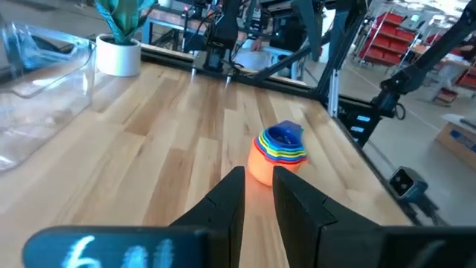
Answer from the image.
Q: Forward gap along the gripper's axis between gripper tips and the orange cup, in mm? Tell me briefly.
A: Roughly 226 mm.
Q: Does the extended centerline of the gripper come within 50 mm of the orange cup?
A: no
